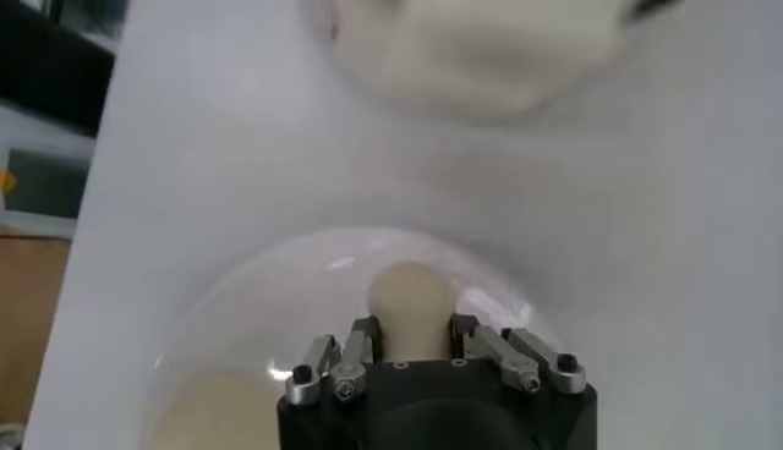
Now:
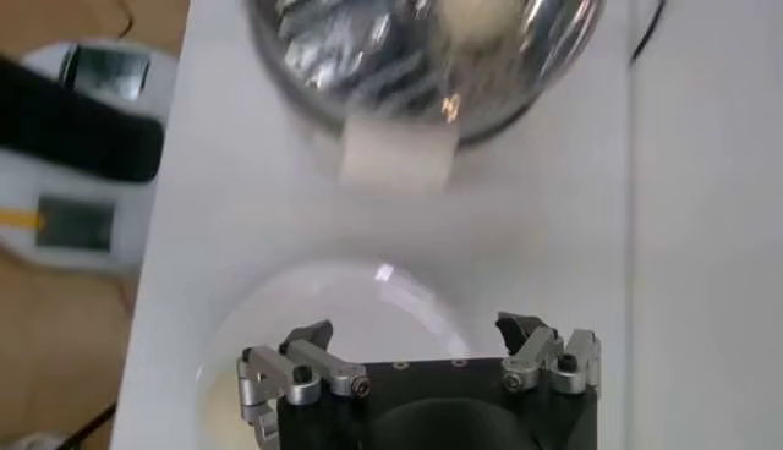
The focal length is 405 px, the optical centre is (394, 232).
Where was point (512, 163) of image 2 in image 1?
[612, 107]
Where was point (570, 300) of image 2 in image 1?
[689, 301]
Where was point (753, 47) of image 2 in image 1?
out of view
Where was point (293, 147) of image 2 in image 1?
[310, 65]
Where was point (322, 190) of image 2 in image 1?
[349, 128]
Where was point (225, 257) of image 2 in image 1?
[206, 216]
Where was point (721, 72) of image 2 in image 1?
out of view
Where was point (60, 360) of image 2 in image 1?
[41, 340]
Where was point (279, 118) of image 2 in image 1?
[292, 23]
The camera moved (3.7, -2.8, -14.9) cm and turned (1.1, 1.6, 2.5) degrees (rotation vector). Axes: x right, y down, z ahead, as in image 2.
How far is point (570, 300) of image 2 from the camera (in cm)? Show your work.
In image 1: (689, 301)
Lens distortion: small
Corrected for the turn = (689, 301) rotated by (-1.1, -1.6, -2.5) degrees = (676, 295)
Disparity in x = 676 − 570 = 106 px
Pixels from centre = 676 − 394 = 282 px
Depth = (focal length × move right − pixels from centre × move ahead) ÷ disparity = (405 × 3.7 − 282 × (-14.9)) ÷ 106 = (1498.5 − (-4201.8)) ÷ 106 = 5700.3 ÷ 106 = 53.8 cm
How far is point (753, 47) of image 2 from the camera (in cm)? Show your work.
In image 1: out of view, so can't triangulate
Depth by eye ≈ 58.3 cm
